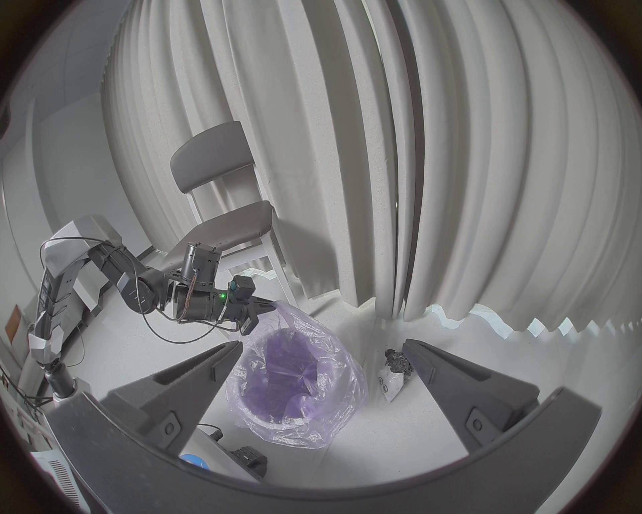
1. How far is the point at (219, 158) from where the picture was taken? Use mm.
587mm
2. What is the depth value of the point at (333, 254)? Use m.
0.656m
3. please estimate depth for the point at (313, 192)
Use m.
0.522m
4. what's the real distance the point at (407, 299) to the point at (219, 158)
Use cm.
87.9cm
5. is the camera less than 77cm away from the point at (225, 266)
yes
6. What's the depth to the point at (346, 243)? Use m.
0.508m
